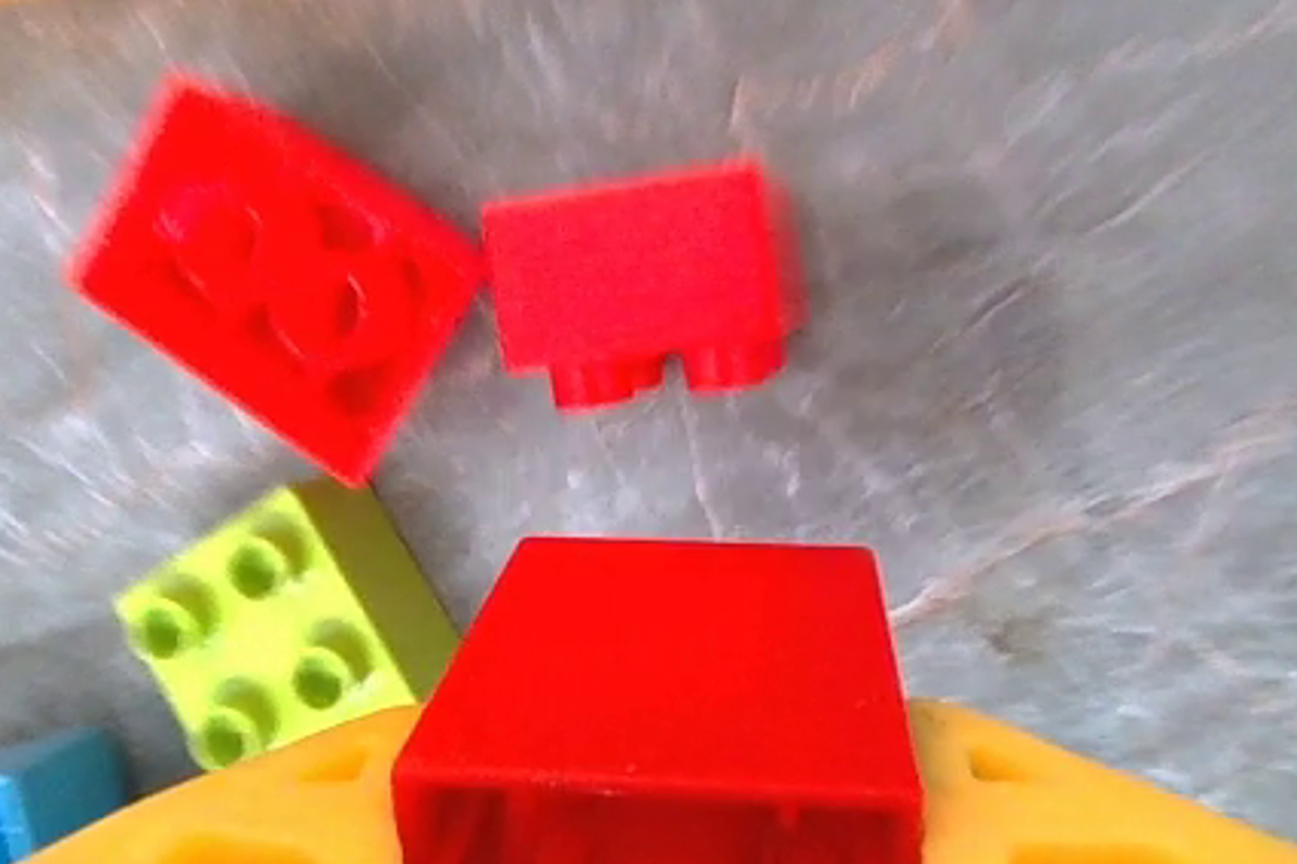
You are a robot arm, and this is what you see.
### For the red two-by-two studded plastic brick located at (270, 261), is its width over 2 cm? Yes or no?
Yes

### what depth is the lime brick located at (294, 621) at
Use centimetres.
Maybe 15.4 cm.

